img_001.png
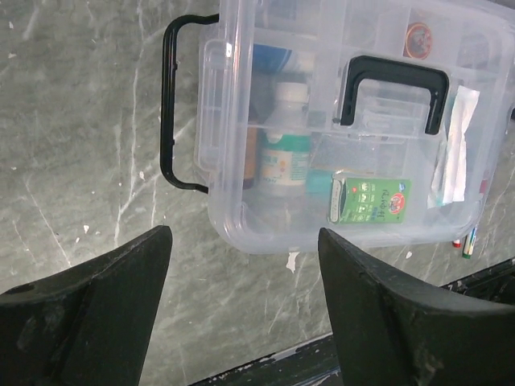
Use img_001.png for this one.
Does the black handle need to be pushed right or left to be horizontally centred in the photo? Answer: Right.
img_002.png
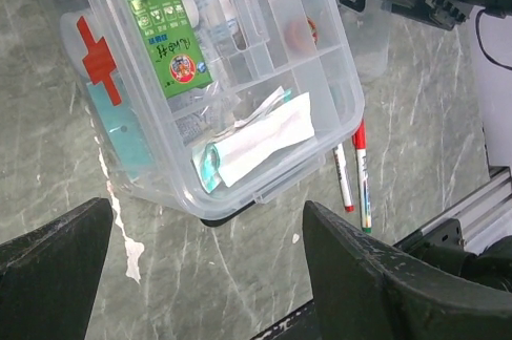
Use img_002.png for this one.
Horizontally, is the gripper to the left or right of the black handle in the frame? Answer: Left.
